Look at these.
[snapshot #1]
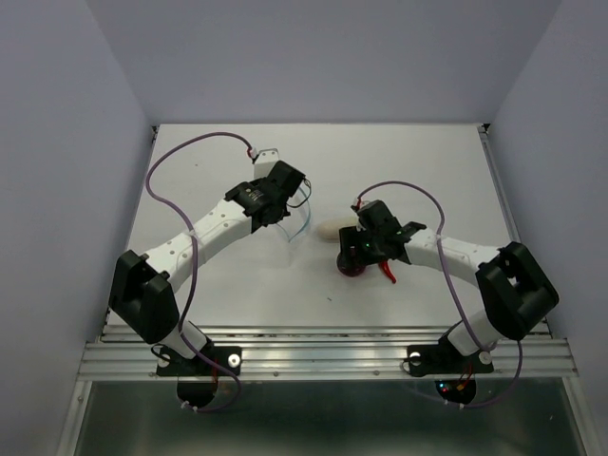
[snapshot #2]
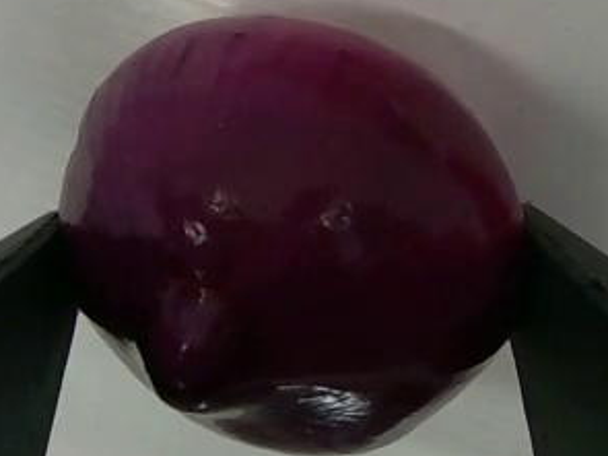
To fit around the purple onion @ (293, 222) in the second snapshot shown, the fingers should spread 7.2 centimetres.
